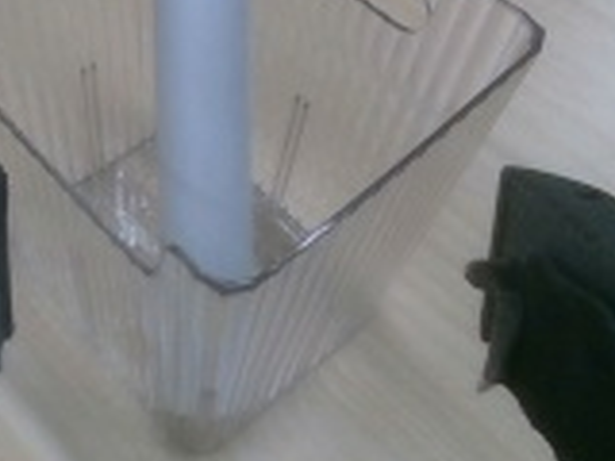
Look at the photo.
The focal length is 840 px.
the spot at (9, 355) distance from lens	0.239 meters
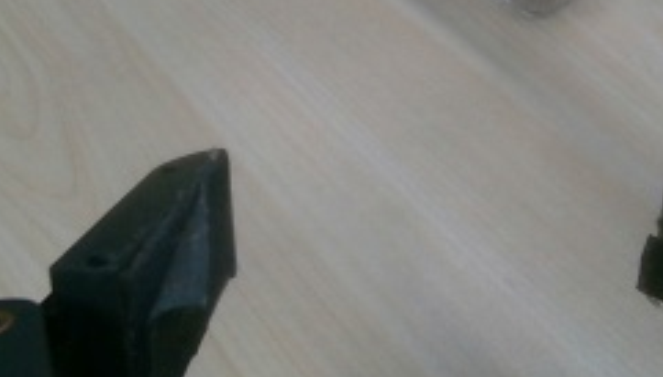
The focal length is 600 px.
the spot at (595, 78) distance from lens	0.193 meters
